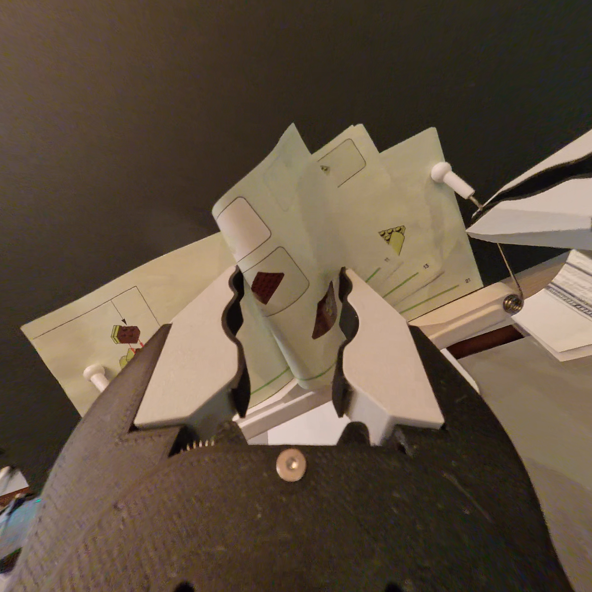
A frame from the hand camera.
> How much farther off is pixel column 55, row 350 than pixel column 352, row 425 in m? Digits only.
0.087
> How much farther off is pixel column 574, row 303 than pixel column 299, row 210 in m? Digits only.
0.152
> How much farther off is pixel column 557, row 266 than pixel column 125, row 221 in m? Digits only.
0.027
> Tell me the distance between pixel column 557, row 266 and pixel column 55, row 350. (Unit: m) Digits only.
0.324
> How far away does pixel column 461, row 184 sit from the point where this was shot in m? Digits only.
0.138
